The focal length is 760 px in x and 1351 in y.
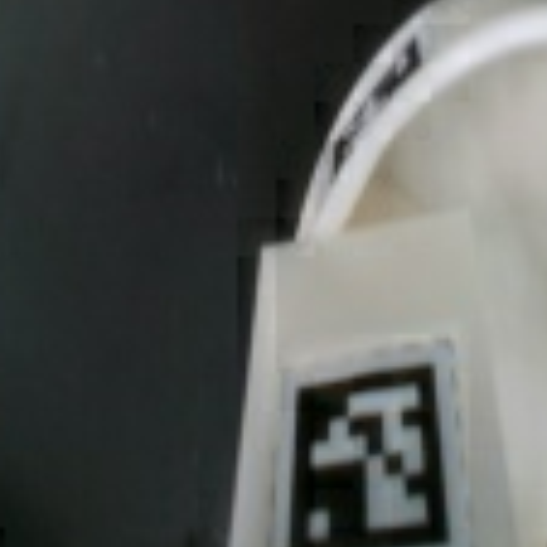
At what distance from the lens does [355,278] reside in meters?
0.094

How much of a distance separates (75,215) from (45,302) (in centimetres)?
1.3

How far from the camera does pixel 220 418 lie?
0.567ft

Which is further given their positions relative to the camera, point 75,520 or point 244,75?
point 75,520

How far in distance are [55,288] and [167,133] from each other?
0.032 m

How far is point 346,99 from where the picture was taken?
0.514 ft

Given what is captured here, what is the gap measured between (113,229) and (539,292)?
0.294 feet

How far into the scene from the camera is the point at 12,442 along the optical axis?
0.179 m

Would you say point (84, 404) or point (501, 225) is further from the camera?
point (84, 404)

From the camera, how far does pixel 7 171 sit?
0.167 metres

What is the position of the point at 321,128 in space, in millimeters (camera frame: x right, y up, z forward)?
(10, 17, 158)

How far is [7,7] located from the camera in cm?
16.0

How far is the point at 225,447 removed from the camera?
0.571 ft

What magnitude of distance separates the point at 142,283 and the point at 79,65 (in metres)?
0.029

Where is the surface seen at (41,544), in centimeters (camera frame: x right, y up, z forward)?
(-5.3, -3.5, 18.3)

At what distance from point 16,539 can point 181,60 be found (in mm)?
76

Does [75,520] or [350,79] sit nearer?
[350,79]

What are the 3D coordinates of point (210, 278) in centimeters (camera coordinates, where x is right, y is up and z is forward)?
(-1.4, -0.1, 16.7)

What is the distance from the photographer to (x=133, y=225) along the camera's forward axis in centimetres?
16.6

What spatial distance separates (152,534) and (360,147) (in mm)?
80

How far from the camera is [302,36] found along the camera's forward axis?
6.11 inches
